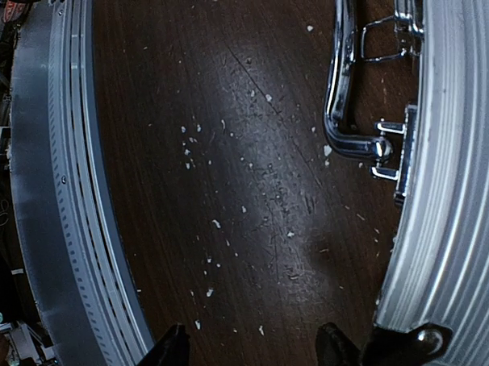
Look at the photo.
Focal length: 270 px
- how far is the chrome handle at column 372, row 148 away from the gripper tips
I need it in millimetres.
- 80 mm.
